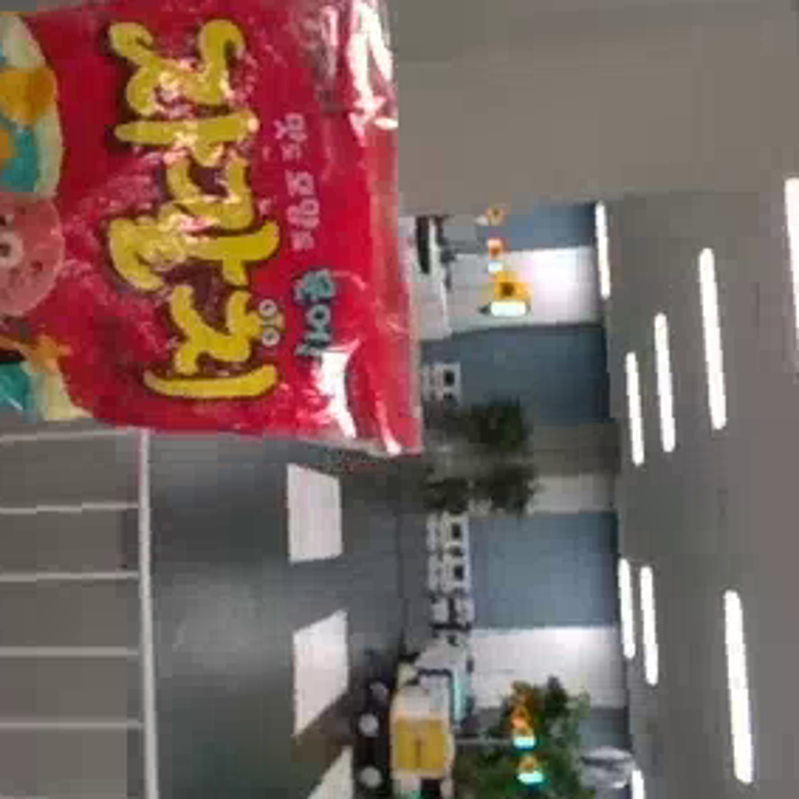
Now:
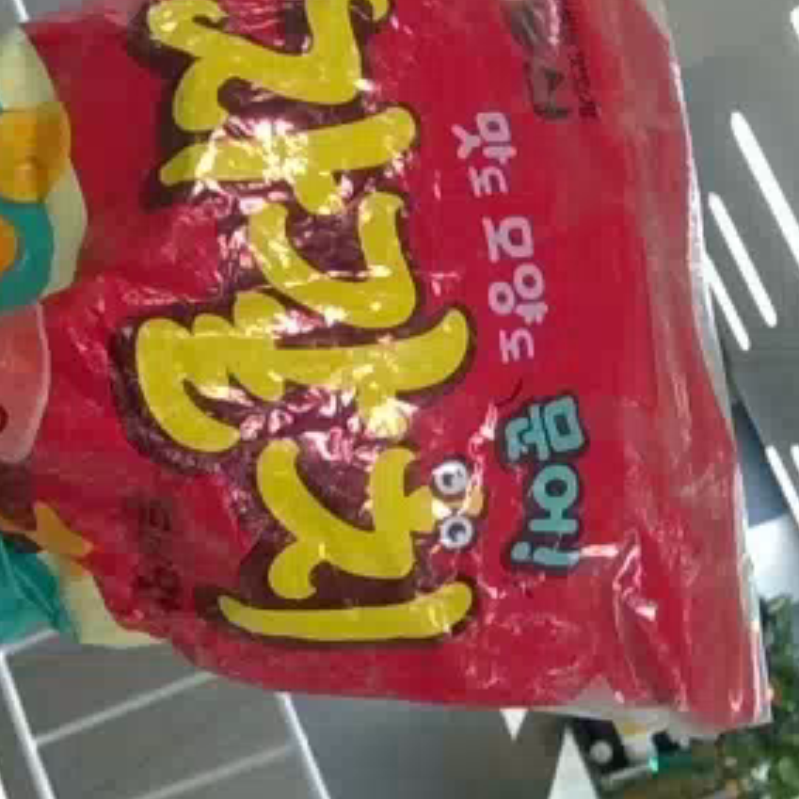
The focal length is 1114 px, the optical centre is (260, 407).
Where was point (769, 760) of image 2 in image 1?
out of view
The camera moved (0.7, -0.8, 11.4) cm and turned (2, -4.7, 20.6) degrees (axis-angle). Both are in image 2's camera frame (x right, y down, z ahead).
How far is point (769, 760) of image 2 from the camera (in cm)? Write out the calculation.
Match in image 1: out of view, so can't triangulate
Estimated depth ≈ 739.9 cm
